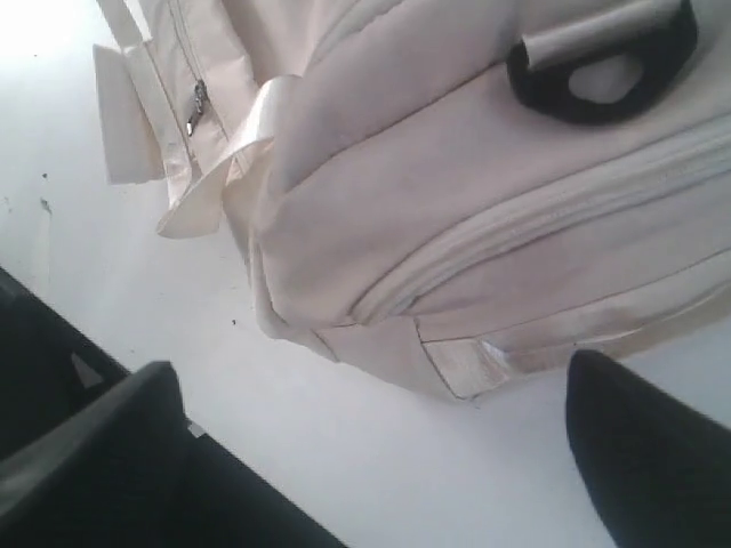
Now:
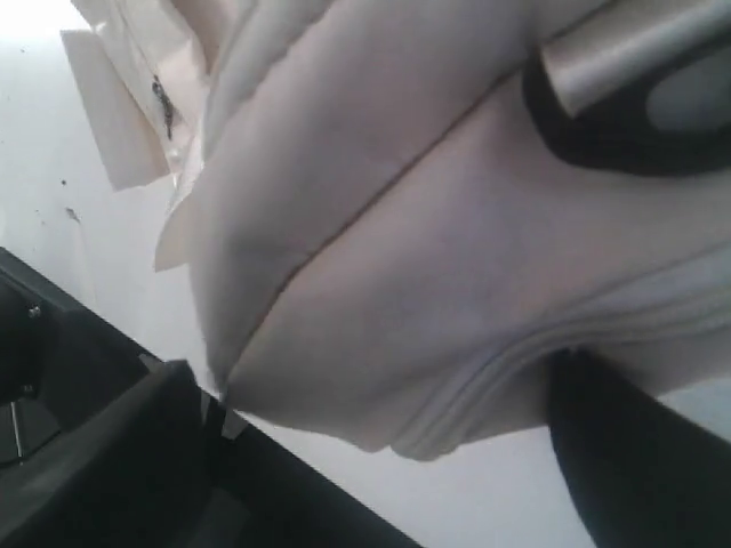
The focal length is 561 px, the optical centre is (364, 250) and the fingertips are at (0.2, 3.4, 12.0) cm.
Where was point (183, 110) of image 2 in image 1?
[220, 107]
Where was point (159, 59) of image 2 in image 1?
[208, 68]
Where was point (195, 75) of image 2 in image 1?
[244, 81]
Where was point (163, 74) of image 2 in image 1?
[210, 79]
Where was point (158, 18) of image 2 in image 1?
[217, 39]
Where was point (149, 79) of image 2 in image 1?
[190, 83]
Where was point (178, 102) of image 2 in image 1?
[217, 101]
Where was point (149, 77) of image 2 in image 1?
[191, 81]
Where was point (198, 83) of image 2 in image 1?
[245, 87]
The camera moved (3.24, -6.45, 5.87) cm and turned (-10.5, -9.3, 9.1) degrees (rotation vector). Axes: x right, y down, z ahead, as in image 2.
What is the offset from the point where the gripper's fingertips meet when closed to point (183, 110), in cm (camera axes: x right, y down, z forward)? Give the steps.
In image 1: (220, 107)
Lens distortion: small
Without the rotation = (220, 107) rotated by (10.5, 9.3, -9.1) degrees = (278, 17)
Shift in x = 278 - 183 = 95 px
Pixels from centre = 278 - 364 = -86 px
Depth = (focal length · move right - pixels from centre · move ahead) / shift = (561 · 3.24 - (-86) · 5.87) / 95 = (1817.64 - (-504.82)) / 95 = 2322.46 / 95 = 24.4 cm
Right of the camera = (x - centre x) · depth / focal length = (183 - 364) · 24.4 / 561 = -7.9 cm
Down from the camera = (y - centre y) · depth / focal length = (110 - 250) · 24.4 / 561 = -6.1 cm
From the fingertips = (right, down, depth) - fingertips = (-7.9, -6.1, 24.4) - (0.2, 3.4, 12.0) = (-8.1, -9.5, 12.4) cm
Between the fingers? no
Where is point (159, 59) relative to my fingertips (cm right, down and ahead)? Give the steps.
In image 1: (208, 68)
Lens distortion: small
Without the rotation = (208, 68) rotated by (10.5, 9.3, -9.1) degrees = (259, -23)
Shift in x = 259 - 159 = 100 px
Pixels from centre = 259 - 364 = -105 px
Depth = (focal length · move right - pixels from centre · move ahead) / shift = (561 · 3.24 - (-105) · 5.87) / 100 = (1817.64 - (-616.35)) / 100 = 2433.99 / 100 = 24.3 cm
Right of the camera ≈ -8.8 cm
Down from the camera ≈ -8.2 cm
From the fingertips = (right, down, depth) - fingertips = (-8.8, -8.2, 24.3) - (0.2, 3.4, 12.0) = (-9.0, -11.6, 12.3) cm
Between the fingers? no
